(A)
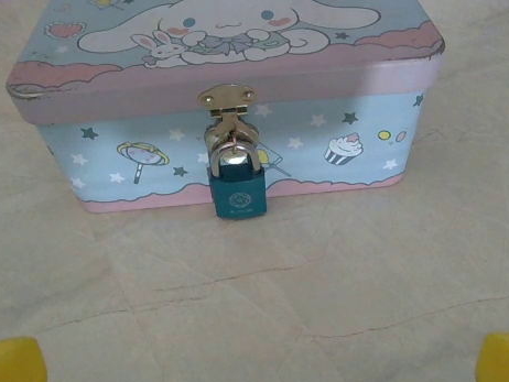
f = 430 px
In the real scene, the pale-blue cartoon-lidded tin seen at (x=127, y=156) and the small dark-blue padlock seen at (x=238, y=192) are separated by 5.2 cm, point to point.
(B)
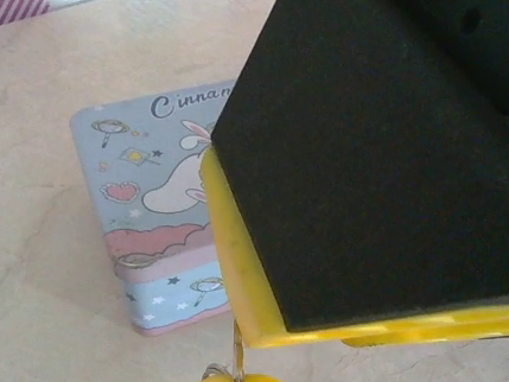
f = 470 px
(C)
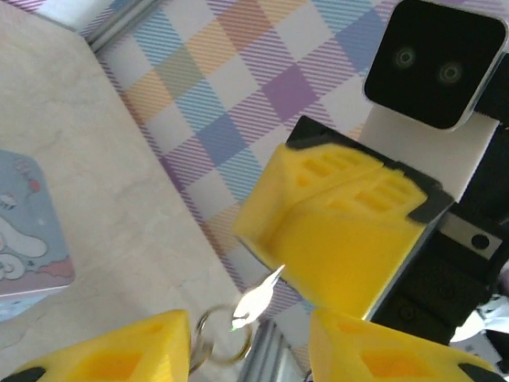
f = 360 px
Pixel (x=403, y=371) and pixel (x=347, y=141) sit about 10.2 cm from each other.
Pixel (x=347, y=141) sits 15.5 cm from the camera.
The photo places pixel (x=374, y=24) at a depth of 69.7 cm.
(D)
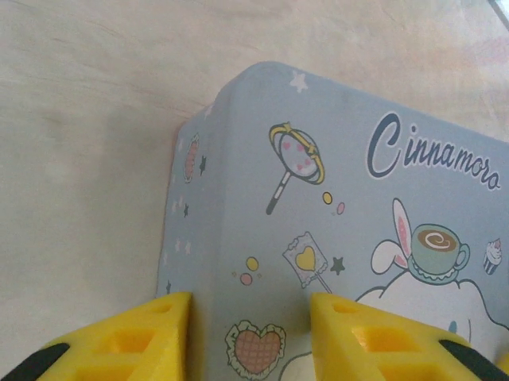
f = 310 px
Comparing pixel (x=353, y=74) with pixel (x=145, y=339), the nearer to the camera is pixel (x=145, y=339).
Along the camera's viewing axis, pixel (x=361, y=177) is 10.5 cm out.
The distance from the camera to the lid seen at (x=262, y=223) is 8.8 cm.
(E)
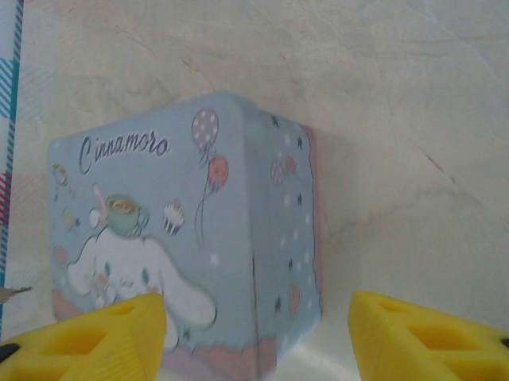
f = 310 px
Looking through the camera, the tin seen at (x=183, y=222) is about 14.2 cm away.
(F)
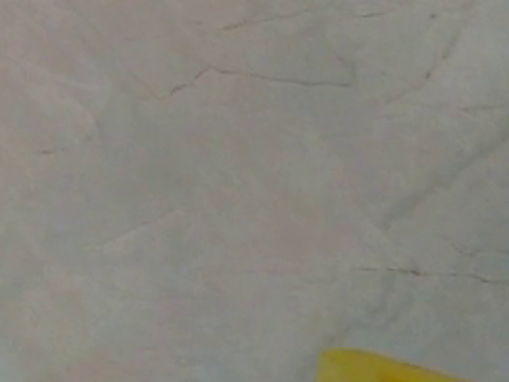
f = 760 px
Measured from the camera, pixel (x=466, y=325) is 26.6 cm away.
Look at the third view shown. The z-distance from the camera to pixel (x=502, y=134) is 19.5 cm.
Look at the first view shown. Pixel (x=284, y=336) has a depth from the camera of 17.1 cm.
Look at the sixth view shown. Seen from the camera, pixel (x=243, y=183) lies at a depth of 30.2 cm.
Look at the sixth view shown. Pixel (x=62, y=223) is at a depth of 40.1 cm.
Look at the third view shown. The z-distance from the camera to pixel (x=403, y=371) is 7.2 cm.
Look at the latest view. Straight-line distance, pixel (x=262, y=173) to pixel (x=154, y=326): 12.8 cm.
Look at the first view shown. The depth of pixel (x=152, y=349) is 17.0 cm.
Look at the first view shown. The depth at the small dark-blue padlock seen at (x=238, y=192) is 19.8 cm.
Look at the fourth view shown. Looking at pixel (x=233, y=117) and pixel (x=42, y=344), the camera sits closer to pixel (x=233, y=117).
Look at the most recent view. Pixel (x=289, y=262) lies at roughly 30.5 cm from the camera.
